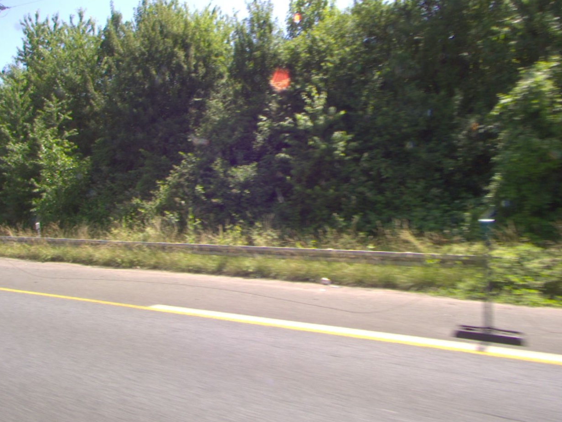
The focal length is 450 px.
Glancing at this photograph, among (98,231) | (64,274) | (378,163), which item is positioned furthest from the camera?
(98,231)

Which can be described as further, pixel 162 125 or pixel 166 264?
pixel 162 125

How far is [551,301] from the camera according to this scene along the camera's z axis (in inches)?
344

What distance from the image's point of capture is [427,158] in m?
14.4

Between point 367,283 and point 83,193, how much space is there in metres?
16.4

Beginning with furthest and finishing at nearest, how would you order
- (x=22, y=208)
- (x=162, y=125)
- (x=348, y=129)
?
(x=22, y=208) → (x=162, y=125) → (x=348, y=129)

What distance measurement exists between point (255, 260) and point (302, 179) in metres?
4.37

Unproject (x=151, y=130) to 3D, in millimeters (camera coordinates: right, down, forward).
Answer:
(-6183, -3662, 20805)

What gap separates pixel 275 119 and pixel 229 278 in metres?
9.01

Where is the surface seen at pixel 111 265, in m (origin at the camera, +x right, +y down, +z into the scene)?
(-5.50, 1.69, 14.12)

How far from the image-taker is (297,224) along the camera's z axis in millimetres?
15265

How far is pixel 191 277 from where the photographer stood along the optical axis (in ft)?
38.3

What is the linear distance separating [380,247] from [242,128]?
8.45 m

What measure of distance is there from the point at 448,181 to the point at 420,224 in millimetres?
4754

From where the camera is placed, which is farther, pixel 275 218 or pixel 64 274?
pixel 275 218

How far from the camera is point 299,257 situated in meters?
11.6

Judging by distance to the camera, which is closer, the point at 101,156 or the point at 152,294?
the point at 152,294

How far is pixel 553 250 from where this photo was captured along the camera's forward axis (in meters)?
11.4

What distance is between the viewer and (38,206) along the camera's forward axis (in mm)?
21492

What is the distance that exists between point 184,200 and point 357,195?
21.8 ft

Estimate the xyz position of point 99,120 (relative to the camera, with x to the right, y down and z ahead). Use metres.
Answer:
(-10.67, -5.09, 25.42)

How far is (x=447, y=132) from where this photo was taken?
1551 centimetres

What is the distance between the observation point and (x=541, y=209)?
12.4m
